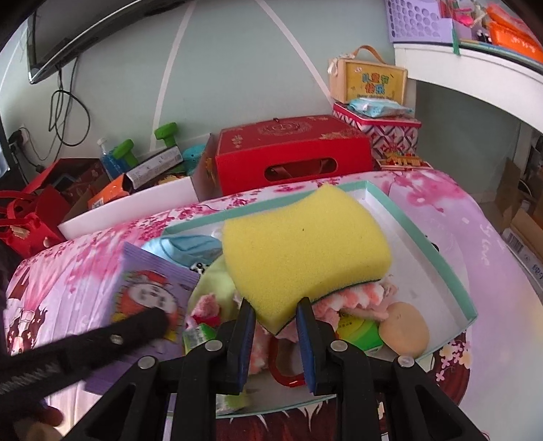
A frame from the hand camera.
far object point (410, 186) vs point (148, 213): point (148, 213)
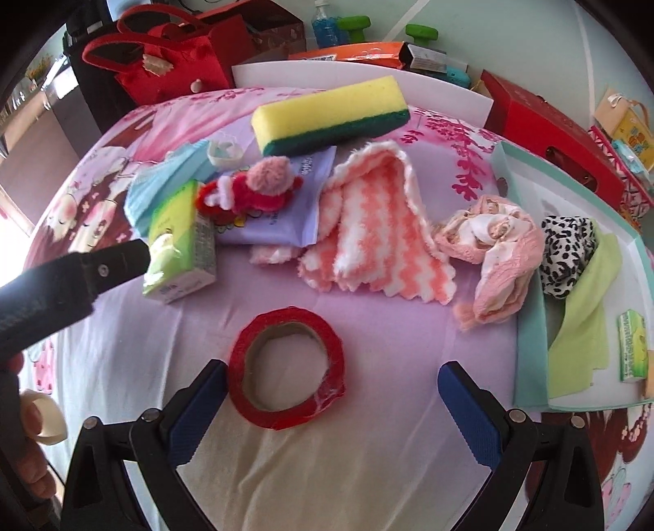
far object point (406, 453) vs point (258, 276): point (258, 276)
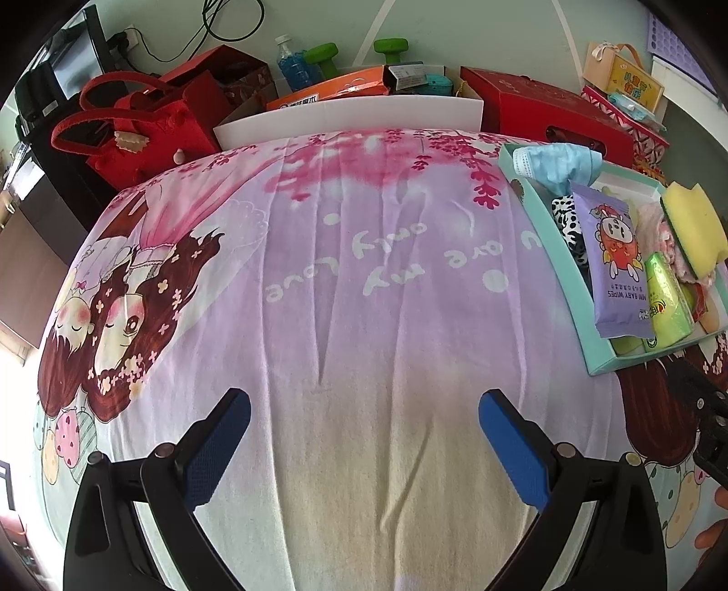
far object point (557, 255) vs point (339, 140): point (339, 140)
